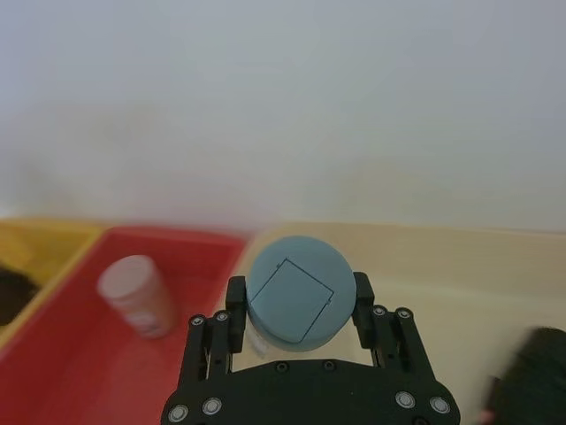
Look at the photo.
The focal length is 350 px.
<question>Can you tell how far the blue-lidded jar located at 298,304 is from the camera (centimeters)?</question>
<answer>~15 centimeters</answer>
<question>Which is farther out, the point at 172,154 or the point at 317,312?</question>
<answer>The point at 172,154</answer>
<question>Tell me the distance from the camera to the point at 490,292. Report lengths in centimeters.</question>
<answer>~34 centimeters</answer>
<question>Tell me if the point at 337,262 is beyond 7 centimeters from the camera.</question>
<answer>Yes</answer>
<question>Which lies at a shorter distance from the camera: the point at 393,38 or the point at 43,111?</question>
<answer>The point at 393,38</answer>
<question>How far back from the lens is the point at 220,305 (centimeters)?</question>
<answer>~29 centimeters</answer>
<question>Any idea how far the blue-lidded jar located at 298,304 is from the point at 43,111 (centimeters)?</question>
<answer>~35 centimeters</answer>
